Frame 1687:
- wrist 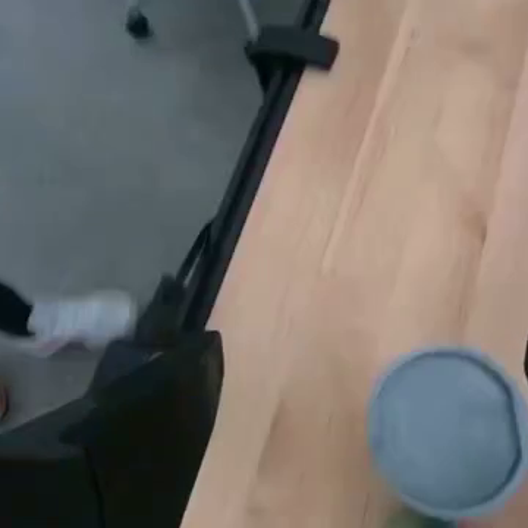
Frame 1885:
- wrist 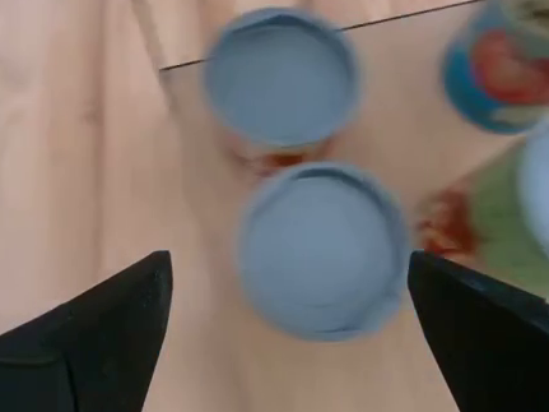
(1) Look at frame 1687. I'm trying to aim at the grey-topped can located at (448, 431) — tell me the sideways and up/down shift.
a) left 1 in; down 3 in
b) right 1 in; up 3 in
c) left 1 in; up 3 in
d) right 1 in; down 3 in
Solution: d) right 1 in; down 3 in
